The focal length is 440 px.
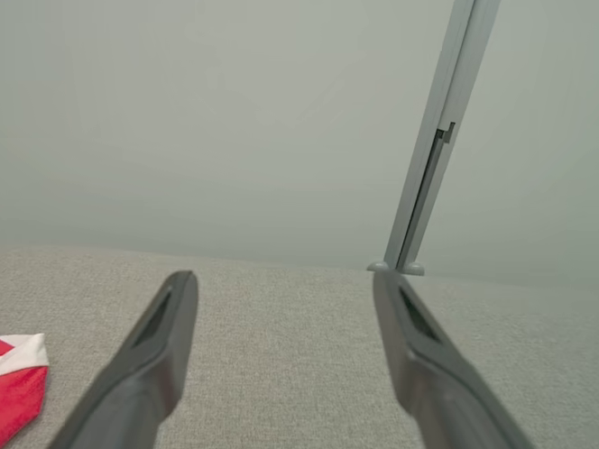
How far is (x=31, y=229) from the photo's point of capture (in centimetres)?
71.7

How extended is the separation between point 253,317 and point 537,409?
0.768ft

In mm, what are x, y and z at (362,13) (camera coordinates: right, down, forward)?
(89, -302, 647)

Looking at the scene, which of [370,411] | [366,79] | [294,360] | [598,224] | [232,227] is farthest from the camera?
[598,224]

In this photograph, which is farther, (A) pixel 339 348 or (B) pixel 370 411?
(A) pixel 339 348

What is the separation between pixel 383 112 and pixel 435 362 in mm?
672

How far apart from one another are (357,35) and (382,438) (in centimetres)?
56.5

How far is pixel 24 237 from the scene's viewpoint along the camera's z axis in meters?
0.718

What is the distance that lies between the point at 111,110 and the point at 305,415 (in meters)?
0.555

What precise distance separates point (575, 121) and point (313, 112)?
44.8 cm

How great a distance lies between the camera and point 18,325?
0.327 meters

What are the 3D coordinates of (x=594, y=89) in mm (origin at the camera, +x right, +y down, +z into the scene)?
(484, -221, 728)

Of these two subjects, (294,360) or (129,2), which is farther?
(129,2)

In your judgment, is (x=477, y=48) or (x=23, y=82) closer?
(x=23, y=82)

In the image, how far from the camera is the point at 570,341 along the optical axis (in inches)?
16.64

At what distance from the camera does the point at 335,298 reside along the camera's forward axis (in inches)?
17.00

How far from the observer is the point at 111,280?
0.407 metres

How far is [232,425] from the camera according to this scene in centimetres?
26.9

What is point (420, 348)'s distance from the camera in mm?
78

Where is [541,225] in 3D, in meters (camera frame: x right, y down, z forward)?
(0.454, 0.003, 0.826)

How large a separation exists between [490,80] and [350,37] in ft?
0.788

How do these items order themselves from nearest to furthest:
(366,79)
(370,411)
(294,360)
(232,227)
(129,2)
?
1. (370,411)
2. (294,360)
3. (129,2)
4. (366,79)
5. (232,227)

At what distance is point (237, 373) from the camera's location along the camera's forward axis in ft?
1.020
